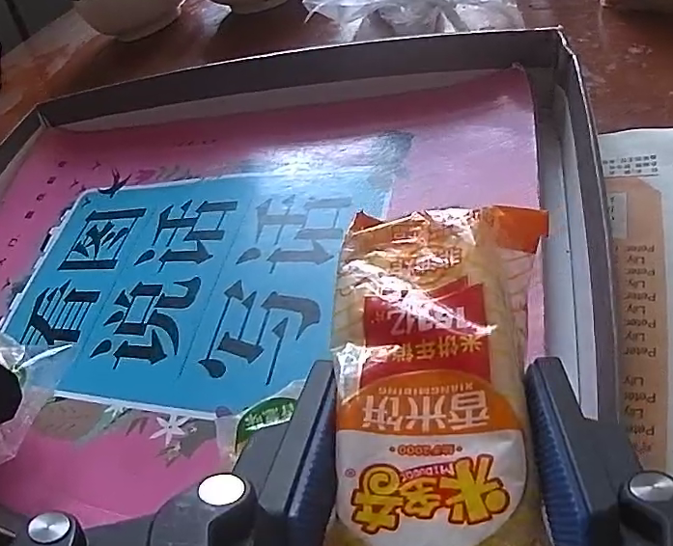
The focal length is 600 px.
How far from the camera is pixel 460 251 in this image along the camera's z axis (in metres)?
0.121

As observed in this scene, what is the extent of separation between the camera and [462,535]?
3.52 inches

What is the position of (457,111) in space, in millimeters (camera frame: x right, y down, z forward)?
(50, -68, 238)

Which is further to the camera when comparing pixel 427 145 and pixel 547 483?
pixel 427 145

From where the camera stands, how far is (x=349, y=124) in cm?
25.8

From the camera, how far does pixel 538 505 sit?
0.304 feet

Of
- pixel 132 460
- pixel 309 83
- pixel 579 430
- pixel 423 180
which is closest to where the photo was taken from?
pixel 579 430

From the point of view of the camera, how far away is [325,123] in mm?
264

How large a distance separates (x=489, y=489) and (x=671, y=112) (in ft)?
0.706

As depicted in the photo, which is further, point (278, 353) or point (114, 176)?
point (114, 176)

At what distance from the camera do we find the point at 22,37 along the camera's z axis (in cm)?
85.4

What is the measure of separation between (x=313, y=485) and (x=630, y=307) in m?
0.127

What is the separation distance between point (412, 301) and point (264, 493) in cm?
5.0

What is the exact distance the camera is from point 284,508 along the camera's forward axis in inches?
3.18

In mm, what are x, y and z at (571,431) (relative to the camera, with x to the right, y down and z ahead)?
(37, 27, 89)

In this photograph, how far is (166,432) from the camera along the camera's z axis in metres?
0.177

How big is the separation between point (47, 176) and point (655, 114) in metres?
0.317

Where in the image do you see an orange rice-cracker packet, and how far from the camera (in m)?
[434, 398], 0.103 m
